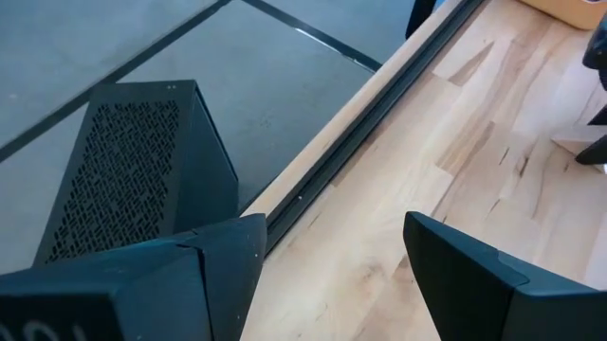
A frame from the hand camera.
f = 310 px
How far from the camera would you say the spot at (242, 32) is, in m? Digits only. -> 1.679
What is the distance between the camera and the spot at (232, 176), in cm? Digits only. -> 105.7
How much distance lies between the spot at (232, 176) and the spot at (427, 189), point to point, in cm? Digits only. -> 84.0
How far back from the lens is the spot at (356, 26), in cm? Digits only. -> 170.4
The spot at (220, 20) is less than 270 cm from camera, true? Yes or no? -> Yes.
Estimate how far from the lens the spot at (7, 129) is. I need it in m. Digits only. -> 1.381
